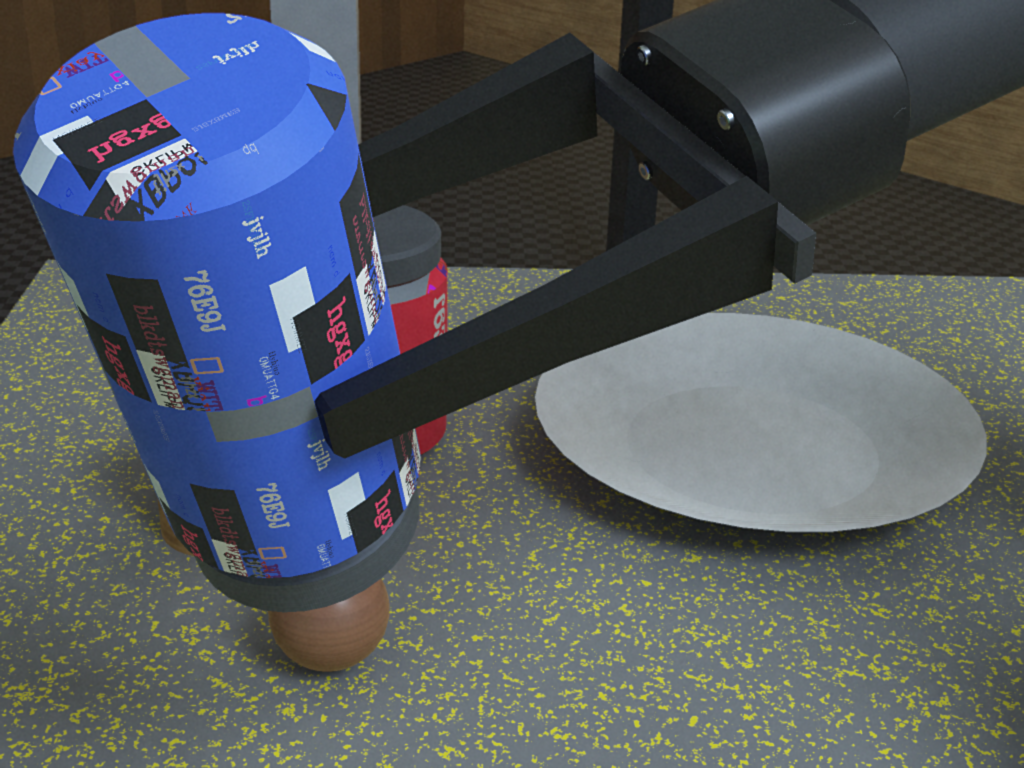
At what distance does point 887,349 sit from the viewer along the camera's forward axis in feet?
2.226

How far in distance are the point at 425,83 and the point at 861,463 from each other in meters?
3.434

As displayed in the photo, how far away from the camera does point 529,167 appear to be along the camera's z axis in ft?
10.799

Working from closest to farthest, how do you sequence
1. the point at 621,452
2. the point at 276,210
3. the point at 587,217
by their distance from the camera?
the point at 276,210 < the point at 621,452 < the point at 587,217

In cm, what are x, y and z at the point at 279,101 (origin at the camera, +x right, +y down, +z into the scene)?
(-4.3, -5.3, 25.5)

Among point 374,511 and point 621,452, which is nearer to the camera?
point 374,511

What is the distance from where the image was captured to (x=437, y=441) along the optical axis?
0.620 metres

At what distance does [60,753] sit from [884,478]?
35.9 cm

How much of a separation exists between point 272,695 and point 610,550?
0.155 metres

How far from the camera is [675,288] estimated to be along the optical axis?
1.014 ft

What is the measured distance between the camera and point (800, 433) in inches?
25.29

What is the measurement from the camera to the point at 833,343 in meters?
0.691

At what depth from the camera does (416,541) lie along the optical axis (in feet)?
1.844

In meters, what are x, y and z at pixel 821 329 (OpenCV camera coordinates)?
(0.158, -0.028, 0.698)

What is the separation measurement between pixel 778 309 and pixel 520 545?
28.2cm

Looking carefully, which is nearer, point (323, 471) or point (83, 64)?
point (83, 64)

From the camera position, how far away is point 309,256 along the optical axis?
263mm
